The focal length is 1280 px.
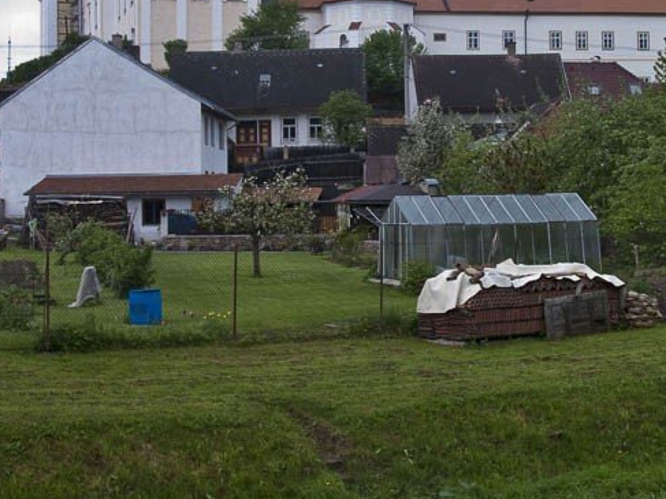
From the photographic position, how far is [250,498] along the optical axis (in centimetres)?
1492

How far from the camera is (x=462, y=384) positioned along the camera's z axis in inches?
737

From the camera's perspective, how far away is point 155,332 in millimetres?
22806

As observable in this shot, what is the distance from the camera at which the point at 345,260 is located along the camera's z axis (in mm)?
38650

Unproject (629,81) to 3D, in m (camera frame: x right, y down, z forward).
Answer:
(18.09, -10.23, 76.32)

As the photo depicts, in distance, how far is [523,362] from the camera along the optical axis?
21.0m

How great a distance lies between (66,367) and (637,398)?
863 centimetres

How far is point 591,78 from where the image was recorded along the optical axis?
254 ft

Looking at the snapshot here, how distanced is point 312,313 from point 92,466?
1158 cm

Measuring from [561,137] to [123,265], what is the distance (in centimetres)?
1488

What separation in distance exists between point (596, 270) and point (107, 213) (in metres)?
24.7

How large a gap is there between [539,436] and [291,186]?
31.1 m

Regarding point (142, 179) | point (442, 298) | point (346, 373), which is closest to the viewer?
point (346, 373)

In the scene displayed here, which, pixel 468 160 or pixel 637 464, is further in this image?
pixel 468 160

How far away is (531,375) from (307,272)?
1613cm

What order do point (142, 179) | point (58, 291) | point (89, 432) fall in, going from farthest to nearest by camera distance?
point (142, 179) → point (58, 291) → point (89, 432)

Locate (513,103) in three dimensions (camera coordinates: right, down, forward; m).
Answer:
(10.40, -8.42, 72.79)

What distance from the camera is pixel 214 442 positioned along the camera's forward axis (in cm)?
1571

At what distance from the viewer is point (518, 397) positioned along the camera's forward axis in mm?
17947

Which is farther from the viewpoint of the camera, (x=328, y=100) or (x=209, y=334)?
(x=328, y=100)

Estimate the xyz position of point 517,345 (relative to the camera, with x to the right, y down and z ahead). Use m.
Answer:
(3.41, 1.77, 23.55)

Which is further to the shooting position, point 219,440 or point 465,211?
point 465,211

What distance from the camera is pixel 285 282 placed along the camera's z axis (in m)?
32.7
